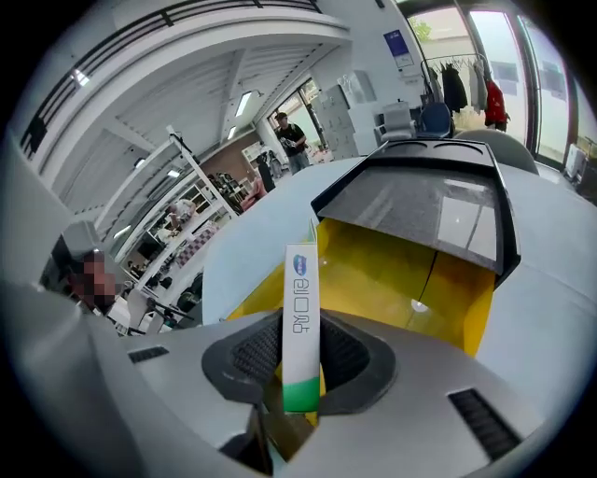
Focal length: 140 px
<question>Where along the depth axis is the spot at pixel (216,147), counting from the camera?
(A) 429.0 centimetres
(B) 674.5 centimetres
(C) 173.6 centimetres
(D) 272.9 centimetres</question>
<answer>A</answer>
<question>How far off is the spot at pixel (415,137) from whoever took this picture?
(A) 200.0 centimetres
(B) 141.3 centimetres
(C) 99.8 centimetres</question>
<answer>B</answer>
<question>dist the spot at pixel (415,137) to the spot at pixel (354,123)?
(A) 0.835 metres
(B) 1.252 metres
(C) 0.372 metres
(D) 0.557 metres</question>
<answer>B</answer>
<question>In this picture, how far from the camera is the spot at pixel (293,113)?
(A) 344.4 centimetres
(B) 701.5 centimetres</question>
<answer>A</answer>
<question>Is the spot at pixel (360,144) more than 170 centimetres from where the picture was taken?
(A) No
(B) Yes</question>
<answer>B</answer>
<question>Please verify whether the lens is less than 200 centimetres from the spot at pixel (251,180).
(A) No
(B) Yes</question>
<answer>A</answer>
